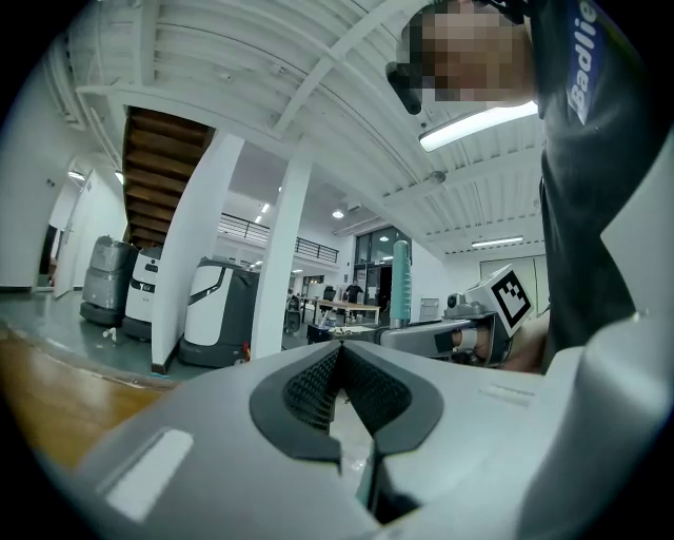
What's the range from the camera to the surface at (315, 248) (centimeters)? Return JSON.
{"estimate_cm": 712.0}
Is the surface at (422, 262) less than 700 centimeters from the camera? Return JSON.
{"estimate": true}
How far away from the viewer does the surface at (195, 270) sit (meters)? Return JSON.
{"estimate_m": 1.847}
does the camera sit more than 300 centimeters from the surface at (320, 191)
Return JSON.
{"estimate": true}
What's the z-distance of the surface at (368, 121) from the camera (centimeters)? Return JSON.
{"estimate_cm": 125.7}
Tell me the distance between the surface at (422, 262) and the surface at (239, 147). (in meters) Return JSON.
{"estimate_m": 6.097}
